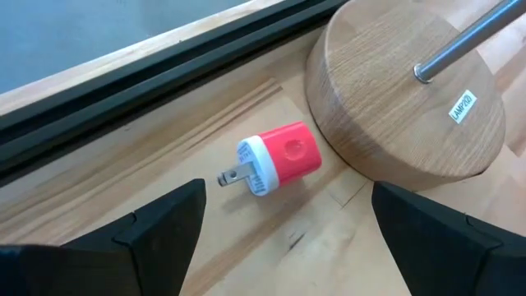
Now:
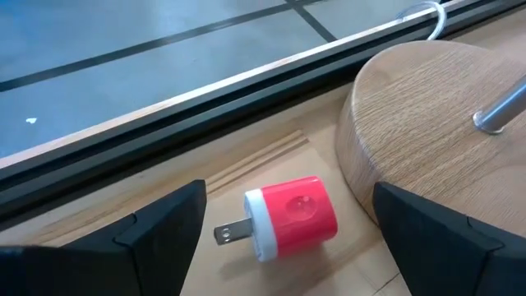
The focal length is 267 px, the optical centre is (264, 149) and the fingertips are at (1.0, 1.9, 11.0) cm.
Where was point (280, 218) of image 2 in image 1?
[279, 159]
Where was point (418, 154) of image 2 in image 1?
[377, 101]
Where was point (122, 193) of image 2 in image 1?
[110, 148]
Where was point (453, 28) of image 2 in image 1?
out of view
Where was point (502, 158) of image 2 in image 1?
[431, 101]
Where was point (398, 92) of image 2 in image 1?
[361, 45]
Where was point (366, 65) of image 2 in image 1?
[335, 16]
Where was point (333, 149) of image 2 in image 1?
[303, 95]
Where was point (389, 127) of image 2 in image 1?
[356, 78]
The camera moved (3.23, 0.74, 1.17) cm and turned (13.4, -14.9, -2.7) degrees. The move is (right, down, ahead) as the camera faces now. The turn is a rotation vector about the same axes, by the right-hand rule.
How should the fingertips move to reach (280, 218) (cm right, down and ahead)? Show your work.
Same point in image 1: (279, 159)
Lens distortion: small
Without the rotation = (279, 159) rotated by (-13.4, 14.9, 2.7) degrees = (352, 228)
Disparity in x = 352 − 280 = 72 px
Pixels from centre = 352 − 264 = 88 px
Depth = (focal length × move right − pixels from centre × move ahead) / disparity = (267 × 3.23 − 88 × 1.17) / 72 = (862.41 − 102.96) / 72 = 759.45 / 72 = 10.5 cm
Right of the camera = (x − centre x) × depth / focal length = (280 − 264) × 10.5 / 267 = 0.6 cm
Down from the camera = (y − centre y) × depth / focal length = (218 − 149) × 10.5 / 267 = 2.7 cm
Offset = (right, down, depth) − fingertips = (0.6, 2.7, 10.5) − (1.0, 1.9, 11.0) = (-0.4, 0.8, -0.5) cm
Would closing now pinch that exact spot? yes
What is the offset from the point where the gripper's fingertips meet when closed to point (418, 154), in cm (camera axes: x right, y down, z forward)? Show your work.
Same point in image 1: (377, 101)
Lens distortion: small
Without the rotation = (377, 101) rotated by (-13.4, 14.9, 2.7) degrees = (470, 170)
Disparity in x = 470 − 418 = 52 px
Pixels from centre = 470 − 264 = 206 px
Depth = (focal length × move right − pixels from centre × move ahead) / disparity = (267 × 3.23 − 206 × 1.17) / 52 = (862.41 − 241.02) / 52 = 621.39 / 52 = 11.9 cm
Right of the camera = (x − centre x) × depth / focal length = (418 − 264) × 11.9 / 267 = 6.9 cm
Down from the camera = (y − centre y) × depth / focal length = (154 − 149) × 11.9 / 267 = 0.2 cm
Offset = (right, down, depth) − fingertips = (6.9, 0.2, 11.9) − (1.0, 1.9, 11.0) = (5.9, -1.7, 0.9) cm
Would closing now pinch that exact spot? no
